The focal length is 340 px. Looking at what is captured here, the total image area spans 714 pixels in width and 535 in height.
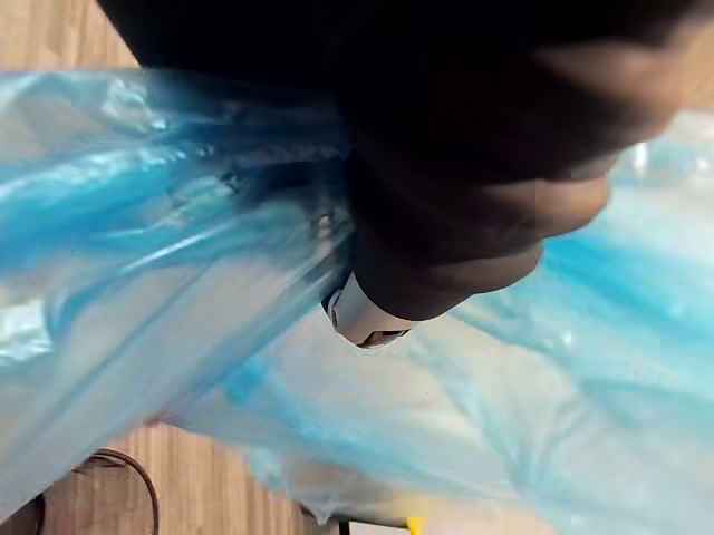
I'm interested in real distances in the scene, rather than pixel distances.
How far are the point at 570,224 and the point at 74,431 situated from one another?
26.1 cm

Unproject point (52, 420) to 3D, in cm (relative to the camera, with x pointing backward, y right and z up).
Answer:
(-17.1, -16.0, -7.3)

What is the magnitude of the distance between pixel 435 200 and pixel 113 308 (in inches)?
6.40

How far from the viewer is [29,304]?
0.14 m

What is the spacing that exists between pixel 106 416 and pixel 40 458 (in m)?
0.04

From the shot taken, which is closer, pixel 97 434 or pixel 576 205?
pixel 576 205

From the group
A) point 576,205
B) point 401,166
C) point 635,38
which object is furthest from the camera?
point 576,205

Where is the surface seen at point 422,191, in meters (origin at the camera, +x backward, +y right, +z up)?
(-0.082, 0.014, 0.021)

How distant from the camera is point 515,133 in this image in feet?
0.27

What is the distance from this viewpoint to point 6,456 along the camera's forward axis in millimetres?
163

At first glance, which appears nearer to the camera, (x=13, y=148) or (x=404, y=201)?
(x=404, y=201)

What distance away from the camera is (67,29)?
66.0 cm

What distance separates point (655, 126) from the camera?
6.1cm

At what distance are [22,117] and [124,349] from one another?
108 millimetres

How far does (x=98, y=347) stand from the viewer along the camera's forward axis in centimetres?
16.5

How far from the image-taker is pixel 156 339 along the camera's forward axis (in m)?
0.18

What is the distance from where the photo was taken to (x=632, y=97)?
5.3cm
